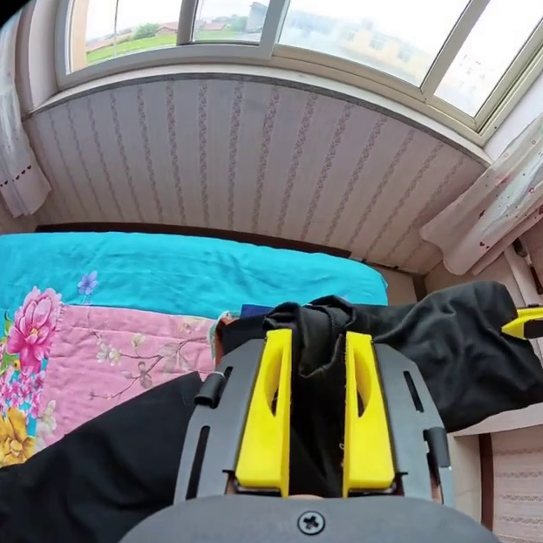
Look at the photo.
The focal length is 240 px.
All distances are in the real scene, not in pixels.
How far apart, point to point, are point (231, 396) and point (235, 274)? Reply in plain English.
About 20 inches apart.
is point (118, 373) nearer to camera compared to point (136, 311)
Yep
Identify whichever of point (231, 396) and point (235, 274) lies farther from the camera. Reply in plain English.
Point (235, 274) is further.
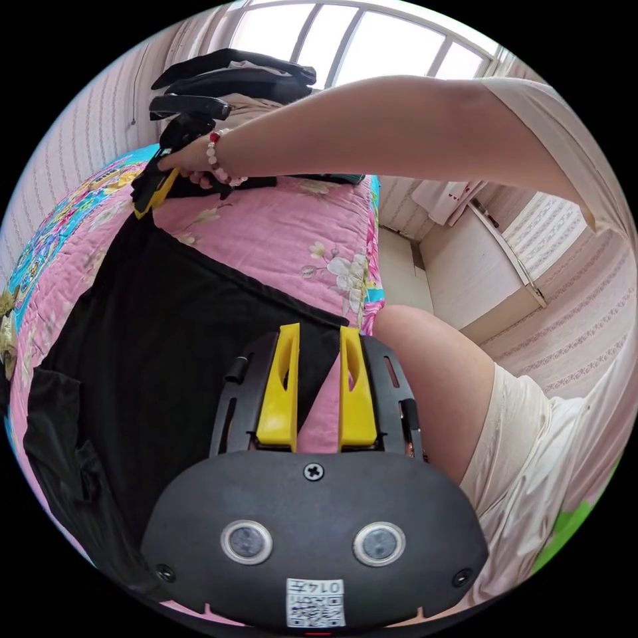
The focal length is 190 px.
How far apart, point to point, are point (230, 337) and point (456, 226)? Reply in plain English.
About 66 inches apart.
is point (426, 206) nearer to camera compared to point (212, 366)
Nope
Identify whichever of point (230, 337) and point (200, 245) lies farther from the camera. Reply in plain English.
Point (200, 245) is further.
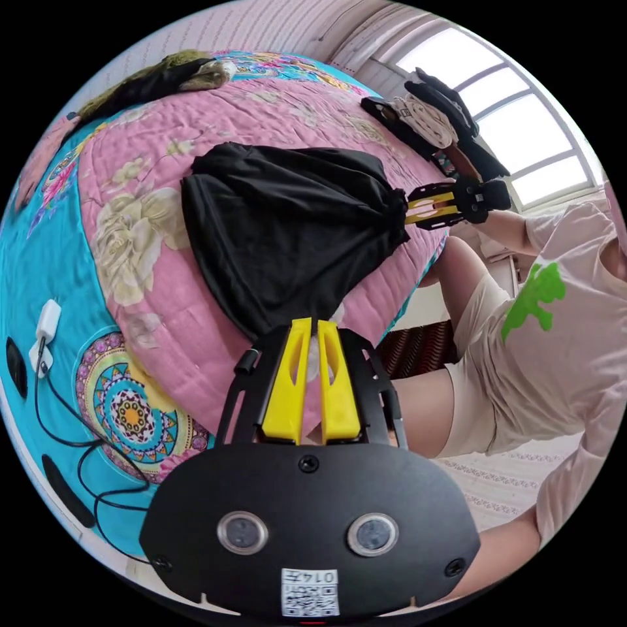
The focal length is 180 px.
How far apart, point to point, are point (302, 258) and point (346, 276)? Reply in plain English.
About 3 inches apart.
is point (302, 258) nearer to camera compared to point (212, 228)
Nope
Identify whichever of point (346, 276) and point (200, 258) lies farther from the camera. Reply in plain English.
Point (346, 276) is further.
